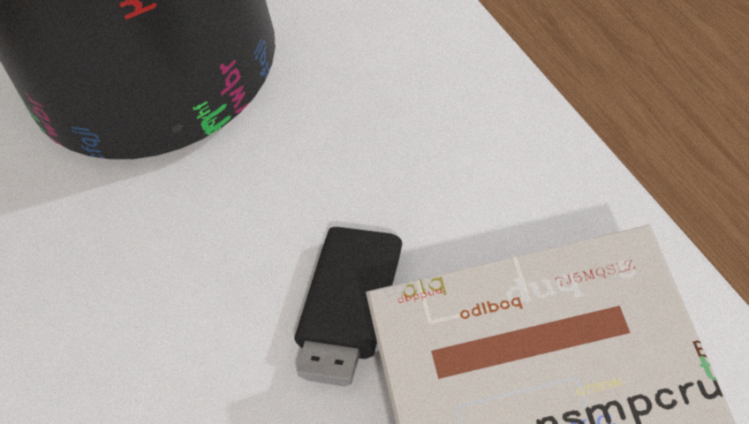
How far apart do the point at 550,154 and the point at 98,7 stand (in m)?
0.128

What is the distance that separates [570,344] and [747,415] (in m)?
0.050

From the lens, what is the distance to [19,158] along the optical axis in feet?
1.125

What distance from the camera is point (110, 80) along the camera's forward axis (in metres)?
0.302

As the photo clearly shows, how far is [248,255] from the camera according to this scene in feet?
1.021

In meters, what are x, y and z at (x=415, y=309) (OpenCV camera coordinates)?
(0.009, 0.022, 0.261)

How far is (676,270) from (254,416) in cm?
11.3

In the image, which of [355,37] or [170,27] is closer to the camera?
[170,27]

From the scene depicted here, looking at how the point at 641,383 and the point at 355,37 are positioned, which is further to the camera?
the point at 355,37

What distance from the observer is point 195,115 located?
1.056ft

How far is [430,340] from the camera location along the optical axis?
0.256 m

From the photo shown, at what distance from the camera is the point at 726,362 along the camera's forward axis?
0.901 feet

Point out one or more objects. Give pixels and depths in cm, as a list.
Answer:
- plug (344, 303): 28.9 cm

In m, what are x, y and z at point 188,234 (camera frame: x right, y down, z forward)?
(-0.052, 0.006, 0.318)

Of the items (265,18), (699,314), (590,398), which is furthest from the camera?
(265,18)

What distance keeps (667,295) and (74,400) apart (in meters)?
0.150

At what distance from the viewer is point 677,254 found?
0.964 feet

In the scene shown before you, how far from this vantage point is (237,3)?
312 millimetres
